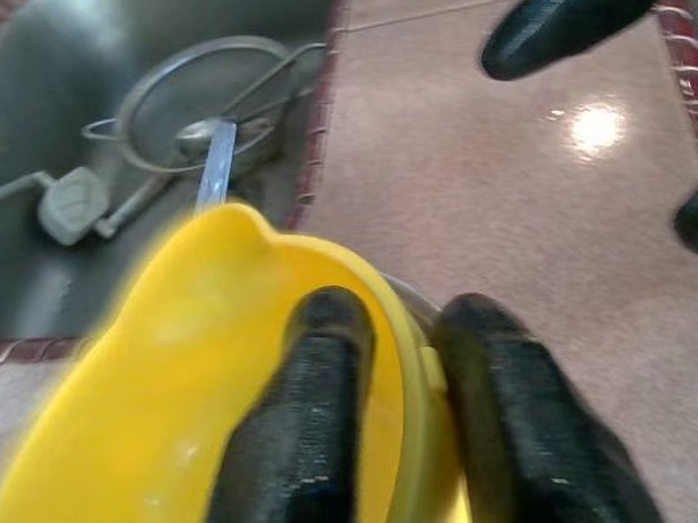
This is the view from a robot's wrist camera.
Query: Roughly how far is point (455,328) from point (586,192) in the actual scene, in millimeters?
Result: 133
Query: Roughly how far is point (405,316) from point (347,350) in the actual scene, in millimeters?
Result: 22
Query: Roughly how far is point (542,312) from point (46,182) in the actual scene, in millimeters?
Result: 462
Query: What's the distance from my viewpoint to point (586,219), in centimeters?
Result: 19.0
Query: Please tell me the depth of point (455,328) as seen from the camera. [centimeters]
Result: 8.9
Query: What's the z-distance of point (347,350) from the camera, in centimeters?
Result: 7.7
